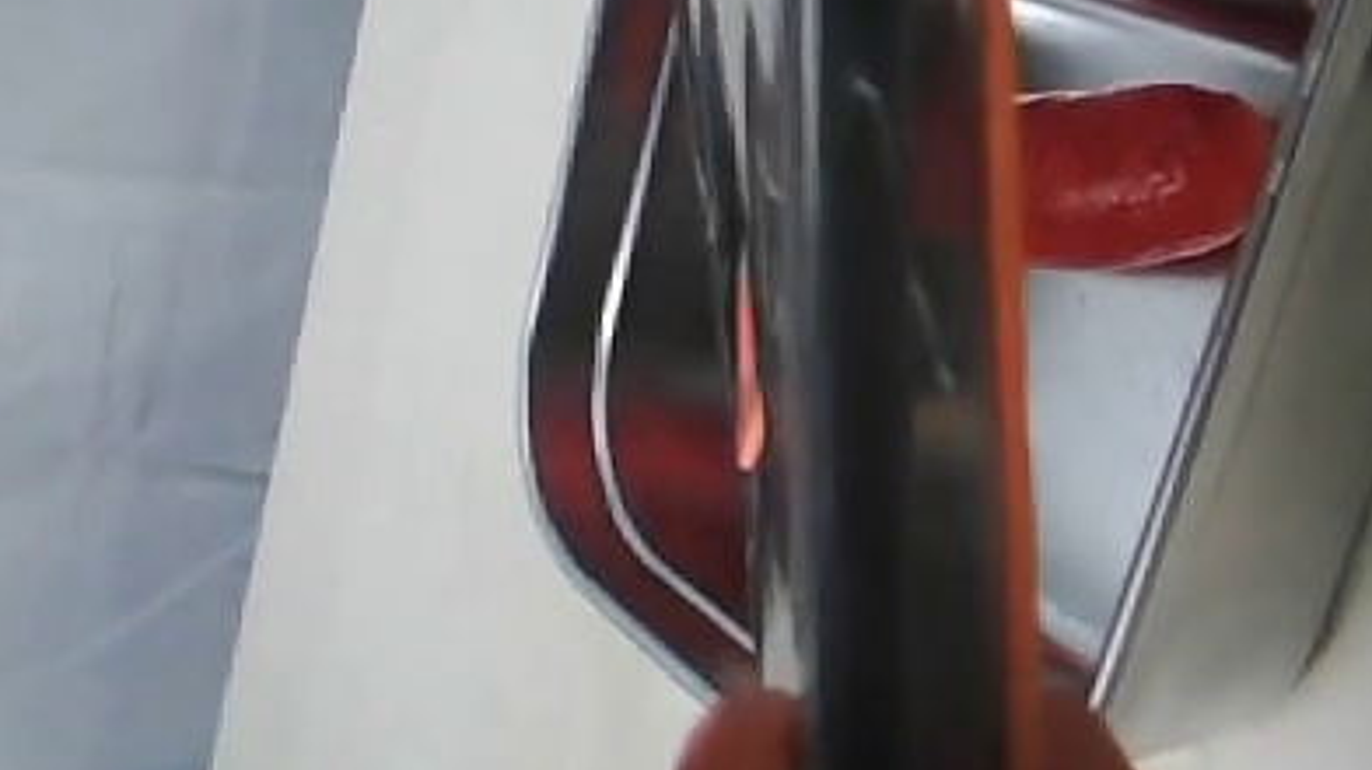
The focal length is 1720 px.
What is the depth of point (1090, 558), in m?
0.287
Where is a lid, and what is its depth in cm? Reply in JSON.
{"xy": [890, 134], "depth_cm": 7.5}
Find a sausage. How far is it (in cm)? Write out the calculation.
Position in the image: (1142, 180)
Opposite edges: (1147, 89), (1152, 267)
Span in the image = √((1152 − 1147)² + (267 − 89)²) = 178 px
Actual span ≈ 2.7 cm
Distance = focal length × actual span ÷ span in the image = 1720 × 2.7 ÷ 178 = 26.1 cm
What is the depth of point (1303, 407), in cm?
21.7
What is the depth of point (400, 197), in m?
0.508
